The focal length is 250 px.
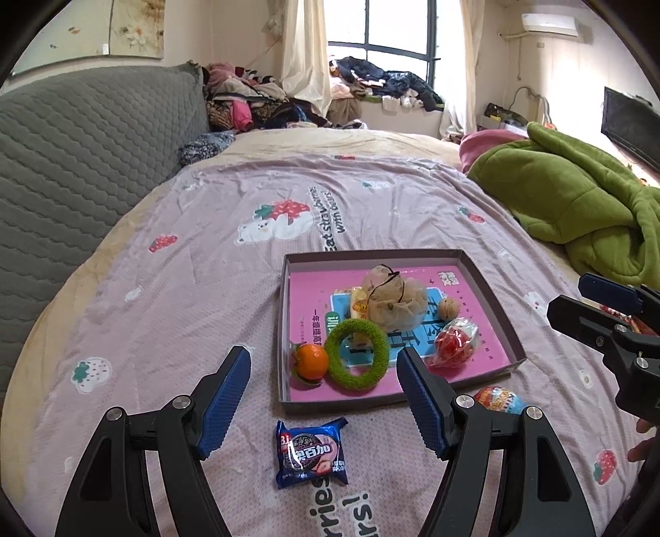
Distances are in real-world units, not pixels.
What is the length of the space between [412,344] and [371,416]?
0.11 m

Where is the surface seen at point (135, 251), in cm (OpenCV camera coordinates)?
(-39.4, -6.7, 41.9)

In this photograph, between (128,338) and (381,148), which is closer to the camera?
(128,338)

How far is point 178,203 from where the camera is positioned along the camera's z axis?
0.56 meters

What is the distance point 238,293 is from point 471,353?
31.5cm

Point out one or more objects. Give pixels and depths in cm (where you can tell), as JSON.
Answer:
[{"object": "green fuzzy ring", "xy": [357, 353]}, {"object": "beige mesh pouch", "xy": [394, 300]}, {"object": "walnut", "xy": [448, 309], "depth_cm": 30.6}, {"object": "red-white wrapped egg", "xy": [454, 343], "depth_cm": 24.5}, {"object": "blue-white toy egg", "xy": [499, 400], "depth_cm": 18.2}, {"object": "blue cookie packet", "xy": [312, 452], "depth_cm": 19.0}]

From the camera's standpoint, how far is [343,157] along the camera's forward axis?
2.681ft

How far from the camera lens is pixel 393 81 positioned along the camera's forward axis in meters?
2.04

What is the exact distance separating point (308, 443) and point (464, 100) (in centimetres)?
297.7

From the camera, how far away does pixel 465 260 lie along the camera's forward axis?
38.5cm

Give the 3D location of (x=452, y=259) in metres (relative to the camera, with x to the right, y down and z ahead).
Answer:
(0.217, -0.042, 0.399)

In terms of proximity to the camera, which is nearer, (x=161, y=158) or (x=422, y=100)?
(x=161, y=158)

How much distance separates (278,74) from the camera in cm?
174.5

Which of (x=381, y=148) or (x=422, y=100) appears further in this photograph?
(x=422, y=100)

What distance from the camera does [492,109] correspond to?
1982 millimetres

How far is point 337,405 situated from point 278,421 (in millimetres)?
59

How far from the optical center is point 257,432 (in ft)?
0.71

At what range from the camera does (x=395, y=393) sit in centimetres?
22.3
